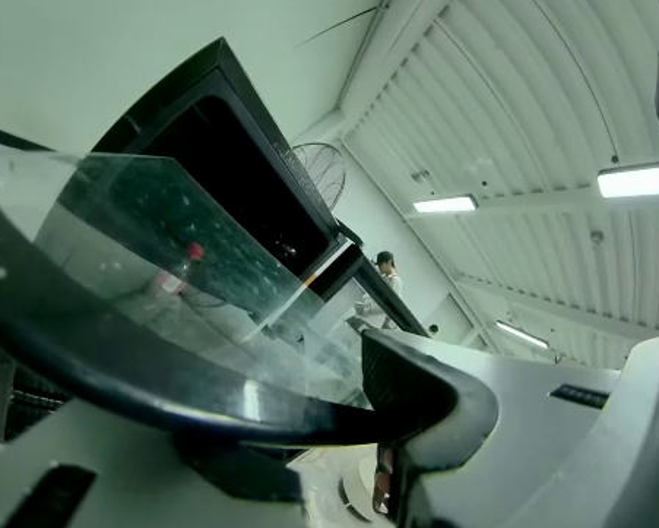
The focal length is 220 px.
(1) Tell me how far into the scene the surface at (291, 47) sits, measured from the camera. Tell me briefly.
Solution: The surface at (291, 47) is at a depth of 90 cm.
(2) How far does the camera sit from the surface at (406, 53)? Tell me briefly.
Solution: The surface at (406, 53) is at a depth of 140 cm.
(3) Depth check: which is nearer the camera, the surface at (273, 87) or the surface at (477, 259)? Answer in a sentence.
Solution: Of the surface at (273, 87) and the surface at (477, 259), the one in front from the camera's view is the surface at (273, 87).
